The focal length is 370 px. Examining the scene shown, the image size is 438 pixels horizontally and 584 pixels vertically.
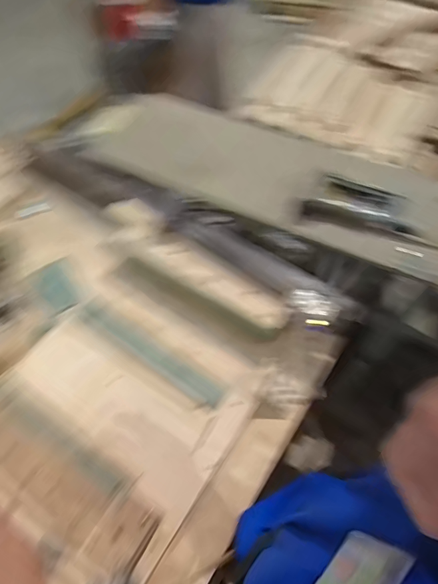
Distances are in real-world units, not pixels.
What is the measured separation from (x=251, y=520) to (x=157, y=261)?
50.1cm

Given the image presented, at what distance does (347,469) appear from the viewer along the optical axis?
53.84 inches

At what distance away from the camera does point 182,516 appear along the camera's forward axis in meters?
0.601

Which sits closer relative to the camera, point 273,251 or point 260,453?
point 260,453

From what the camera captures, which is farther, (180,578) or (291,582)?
(180,578)

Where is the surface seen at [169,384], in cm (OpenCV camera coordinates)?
(-9.4, 17.6, 70.5)

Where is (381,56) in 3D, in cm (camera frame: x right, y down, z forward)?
(48.3, -69.8, 110.0)

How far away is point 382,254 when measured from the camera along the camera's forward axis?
0.727 meters

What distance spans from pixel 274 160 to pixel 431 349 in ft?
3.923

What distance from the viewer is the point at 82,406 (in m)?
0.690

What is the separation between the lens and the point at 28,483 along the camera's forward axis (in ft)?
1.905

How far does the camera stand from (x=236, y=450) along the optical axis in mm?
669

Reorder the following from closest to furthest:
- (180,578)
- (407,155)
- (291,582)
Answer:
(291,582)
(180,578)
(407,155)

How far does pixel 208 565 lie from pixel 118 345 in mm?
405

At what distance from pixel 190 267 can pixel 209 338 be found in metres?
0.155

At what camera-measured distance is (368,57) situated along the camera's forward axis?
113.0 cm

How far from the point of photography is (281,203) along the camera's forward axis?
789mm

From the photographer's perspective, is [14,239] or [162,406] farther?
[14,239]

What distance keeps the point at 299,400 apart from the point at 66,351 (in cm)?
47.8

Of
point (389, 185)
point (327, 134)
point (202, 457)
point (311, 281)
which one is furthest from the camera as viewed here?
point (327, 134)

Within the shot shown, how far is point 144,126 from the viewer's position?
0.906 meters

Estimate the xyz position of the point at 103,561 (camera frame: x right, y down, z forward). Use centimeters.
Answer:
(-16.1, 37.7, 51.8)

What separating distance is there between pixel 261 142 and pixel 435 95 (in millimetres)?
606
